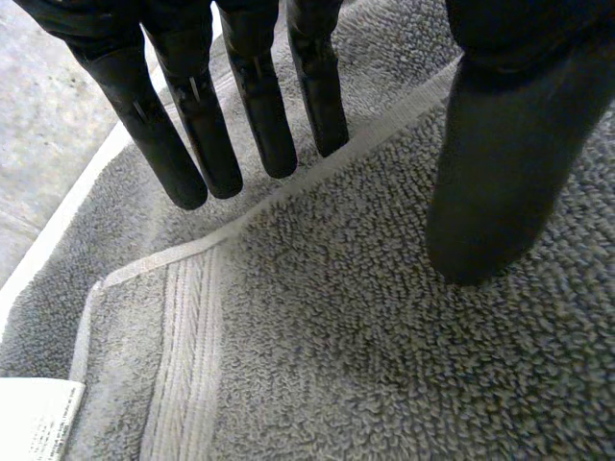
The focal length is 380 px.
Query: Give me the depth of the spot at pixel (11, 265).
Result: approx. 47 centimeters
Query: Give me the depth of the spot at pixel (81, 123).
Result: approx. 54 centimeters
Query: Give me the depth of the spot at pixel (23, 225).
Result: approx. 48 centimeters
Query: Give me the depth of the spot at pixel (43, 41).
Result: approx. 51 centimeters
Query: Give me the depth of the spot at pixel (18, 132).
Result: approx. 49 centimeters
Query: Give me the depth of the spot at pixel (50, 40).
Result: approx. 52 centimeters
